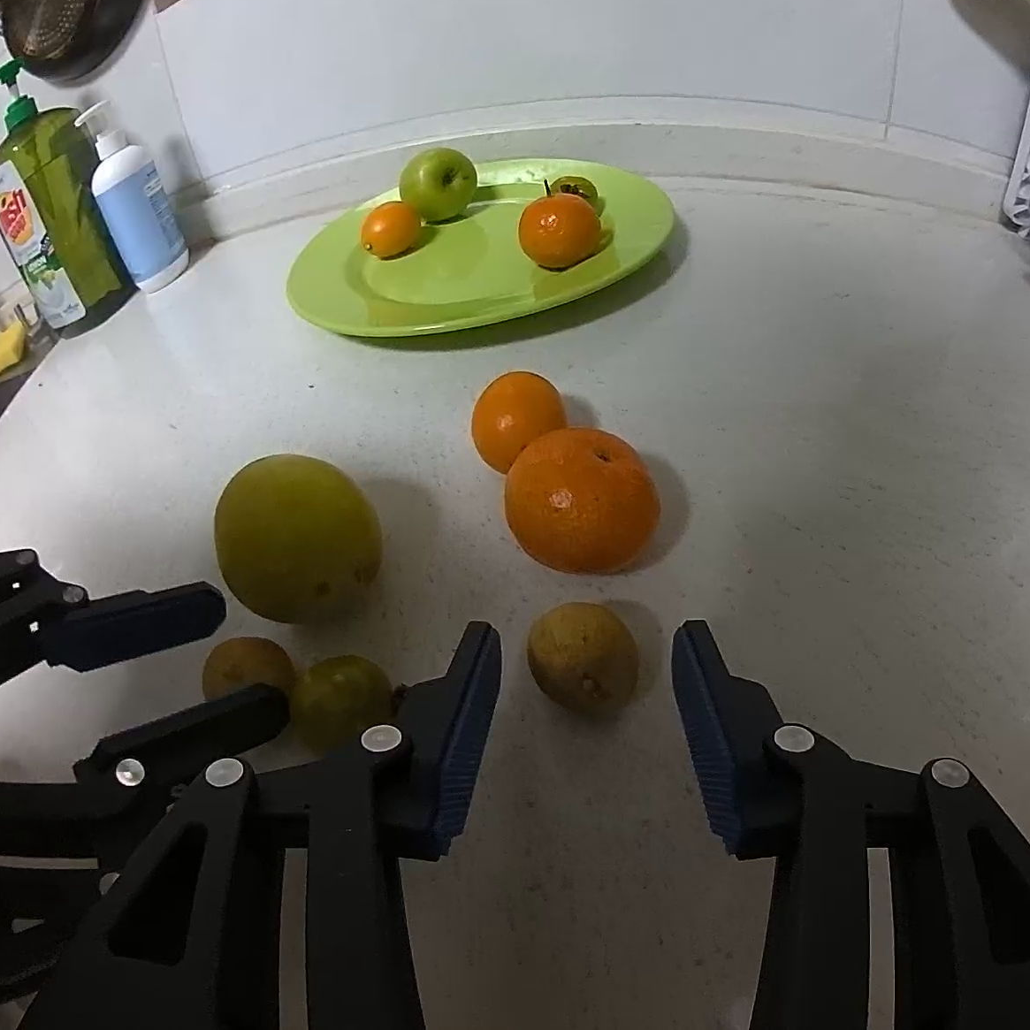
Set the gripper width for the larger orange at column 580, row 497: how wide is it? 4.1 cm wide.
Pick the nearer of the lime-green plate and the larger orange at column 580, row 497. The larger orange is closer.
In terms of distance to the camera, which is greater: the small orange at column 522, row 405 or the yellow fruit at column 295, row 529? The more distant is the small orange.
